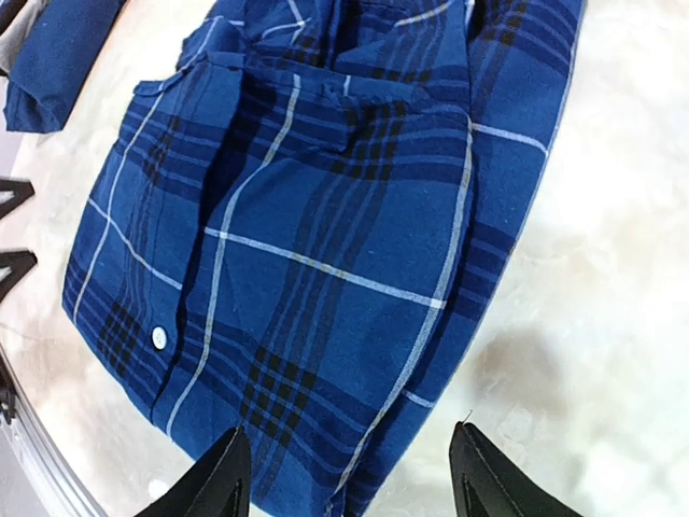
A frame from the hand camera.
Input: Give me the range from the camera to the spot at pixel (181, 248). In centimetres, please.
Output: 17.0cm.
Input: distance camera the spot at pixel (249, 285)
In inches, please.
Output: 6.7in.
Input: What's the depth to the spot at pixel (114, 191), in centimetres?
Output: 21.3cm.
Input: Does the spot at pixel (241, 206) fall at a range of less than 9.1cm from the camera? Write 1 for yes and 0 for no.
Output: 0
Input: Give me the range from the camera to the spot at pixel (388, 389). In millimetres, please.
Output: 129mm.
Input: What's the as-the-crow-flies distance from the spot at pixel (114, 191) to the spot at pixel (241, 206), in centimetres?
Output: 11.8cm.
